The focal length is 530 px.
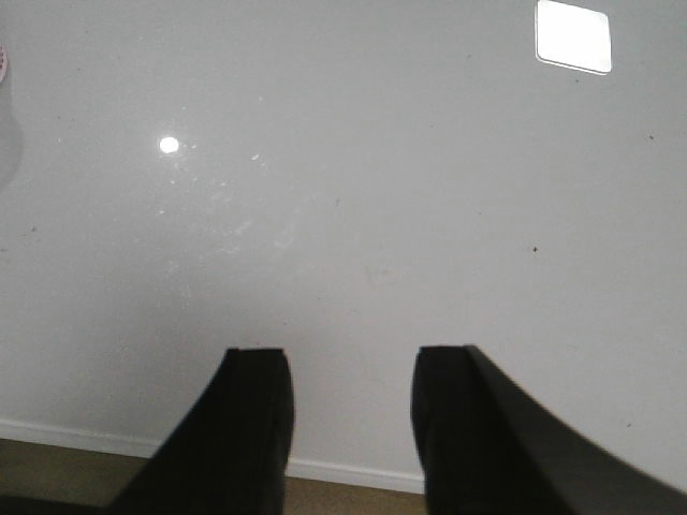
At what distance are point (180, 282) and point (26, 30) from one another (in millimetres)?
235

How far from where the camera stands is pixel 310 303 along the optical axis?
35.2 centimetres

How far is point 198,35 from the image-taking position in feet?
1.384

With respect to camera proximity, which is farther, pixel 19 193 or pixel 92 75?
pixel 92 75

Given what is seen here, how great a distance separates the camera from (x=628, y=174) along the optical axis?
1.422 feet

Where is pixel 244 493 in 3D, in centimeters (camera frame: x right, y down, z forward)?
(-1.3, 3.3, 7.1)

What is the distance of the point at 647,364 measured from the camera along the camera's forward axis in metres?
0.372

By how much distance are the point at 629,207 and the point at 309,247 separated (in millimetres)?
257

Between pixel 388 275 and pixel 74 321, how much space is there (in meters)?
0.202

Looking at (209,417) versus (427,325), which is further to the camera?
(427,325)

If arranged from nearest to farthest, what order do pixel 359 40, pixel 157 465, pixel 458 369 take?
1. pixel 157 465
2. pixel 458 369
3. pixel 359 40

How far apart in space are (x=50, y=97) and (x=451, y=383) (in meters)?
0.387

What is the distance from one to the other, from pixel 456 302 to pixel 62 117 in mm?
307

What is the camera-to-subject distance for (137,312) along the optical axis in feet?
1.095

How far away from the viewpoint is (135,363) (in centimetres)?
32.2

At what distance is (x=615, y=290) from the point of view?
1.281ft

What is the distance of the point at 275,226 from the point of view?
369 mm

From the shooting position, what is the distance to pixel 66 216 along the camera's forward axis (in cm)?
35.1

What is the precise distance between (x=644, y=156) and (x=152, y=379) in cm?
41.5

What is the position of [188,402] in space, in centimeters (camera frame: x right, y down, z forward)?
(-9.1, 9.4, 31.8)

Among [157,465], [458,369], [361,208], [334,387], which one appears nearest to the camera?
[157,465]

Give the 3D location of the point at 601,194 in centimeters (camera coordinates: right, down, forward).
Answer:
(20.7, -4.0, 42.1)

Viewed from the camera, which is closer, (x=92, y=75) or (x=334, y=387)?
(x=334, y=387)
